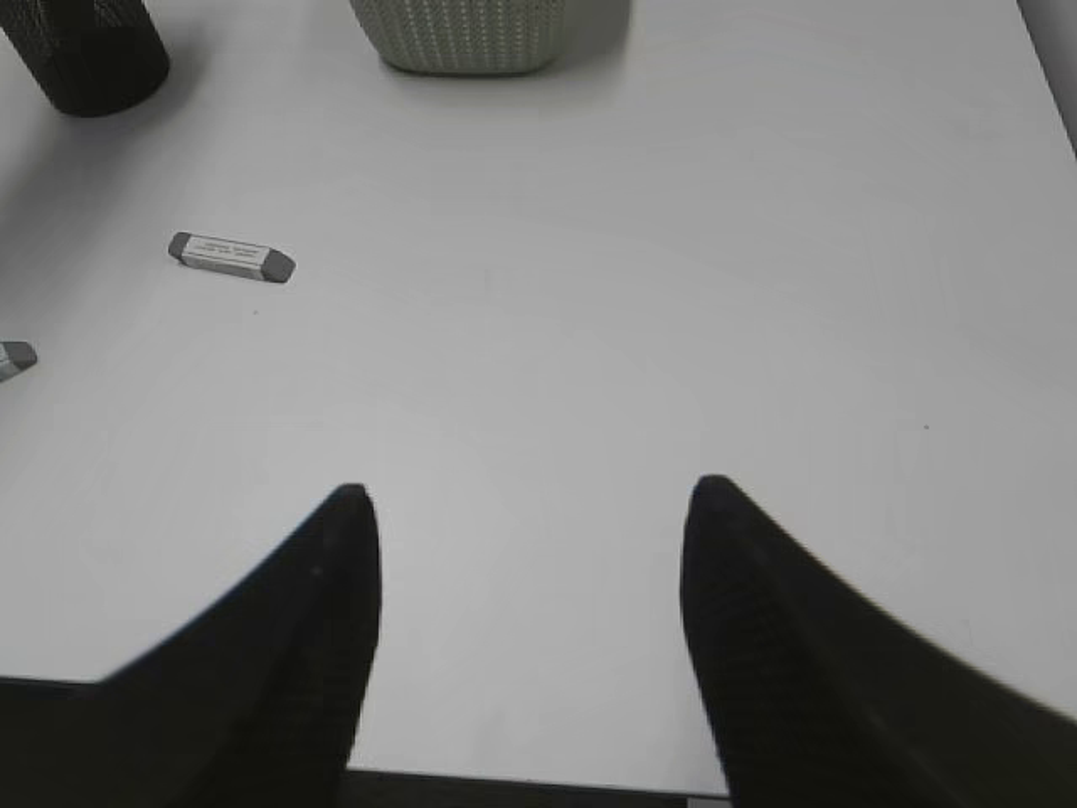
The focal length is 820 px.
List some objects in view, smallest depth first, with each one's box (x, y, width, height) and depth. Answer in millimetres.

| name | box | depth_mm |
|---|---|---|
| gray marker | [0, 342, 37, 40] | 416 |
| gray marker | [168, 232, 126, 51] | 441 |
| black cylindrical cup | [0, 0, 170, 116] | 487 |
| gray woven basket | [350, 0, 215, 74] | 491 |

